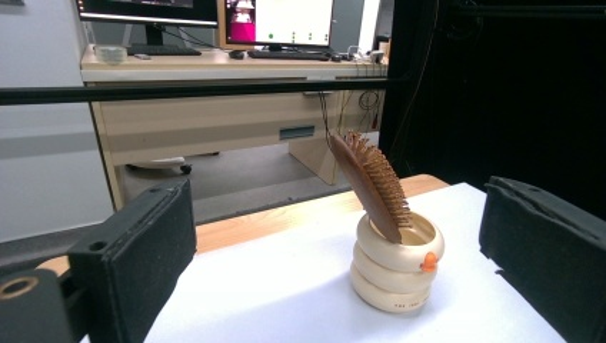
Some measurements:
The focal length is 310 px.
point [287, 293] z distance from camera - 0.392 metres
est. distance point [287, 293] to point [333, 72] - 1.356 metres
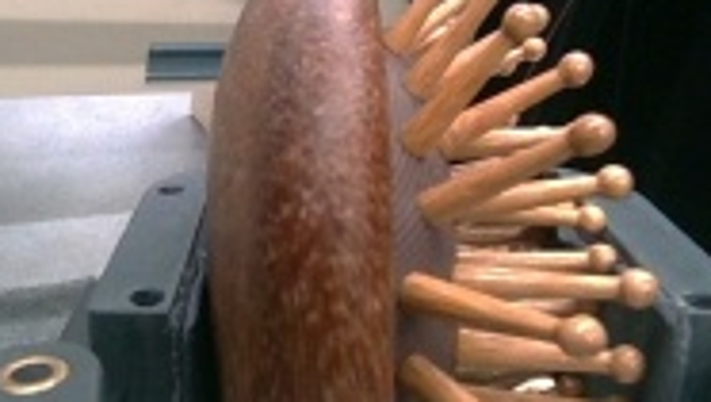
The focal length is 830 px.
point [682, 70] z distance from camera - 1.400 metres
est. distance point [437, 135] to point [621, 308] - 0.028 metres
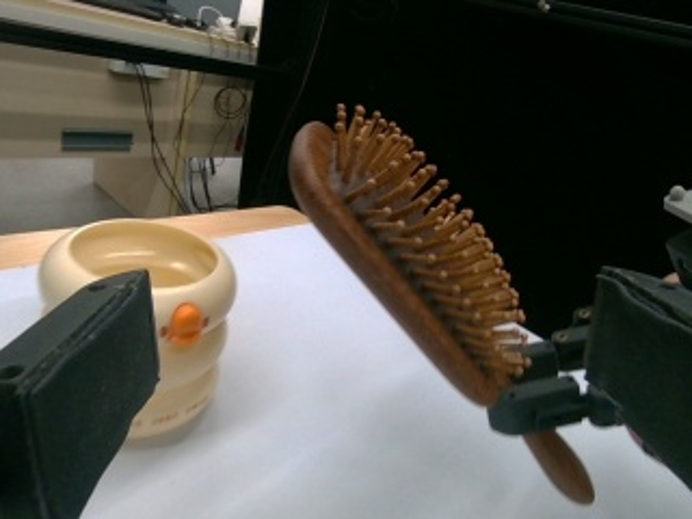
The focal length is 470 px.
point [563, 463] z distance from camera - 0.220 metres
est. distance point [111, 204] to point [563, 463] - 1.938 metres
